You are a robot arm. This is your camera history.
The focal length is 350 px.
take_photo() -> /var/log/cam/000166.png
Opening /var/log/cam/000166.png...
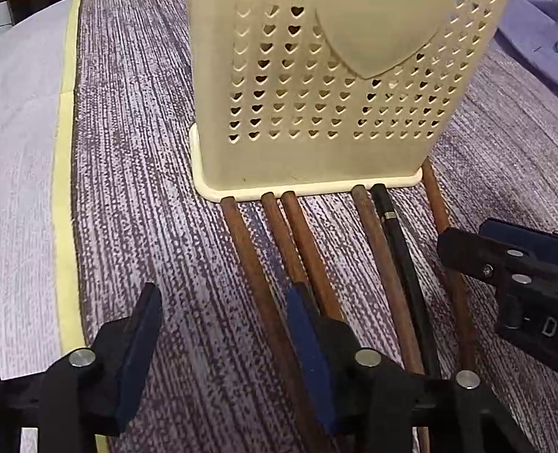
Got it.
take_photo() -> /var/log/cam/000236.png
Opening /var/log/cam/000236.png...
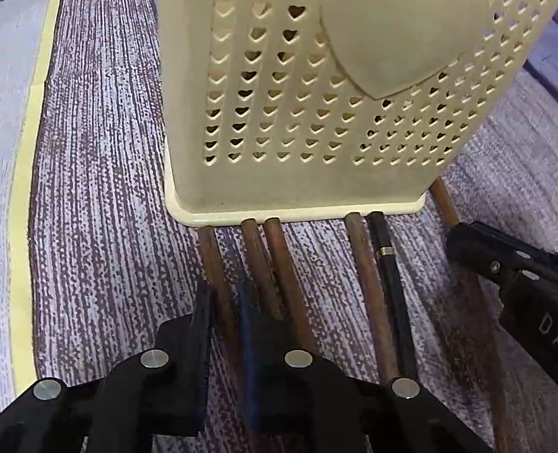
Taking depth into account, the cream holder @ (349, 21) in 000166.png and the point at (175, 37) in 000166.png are 213 millimeters apart.
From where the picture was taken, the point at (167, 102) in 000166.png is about 204 millimeters away.
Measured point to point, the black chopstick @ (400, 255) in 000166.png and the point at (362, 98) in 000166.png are 73 millimeters apart.
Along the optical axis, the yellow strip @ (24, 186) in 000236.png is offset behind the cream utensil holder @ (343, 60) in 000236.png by 45 millimeters.
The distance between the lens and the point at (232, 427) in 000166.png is 110 millimeters.
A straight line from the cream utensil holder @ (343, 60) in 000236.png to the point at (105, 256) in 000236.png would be 112 millimeters long.
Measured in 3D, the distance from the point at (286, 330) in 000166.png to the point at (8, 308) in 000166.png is 119 millimeters.
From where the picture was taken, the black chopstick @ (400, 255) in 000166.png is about 160 millimeters away.
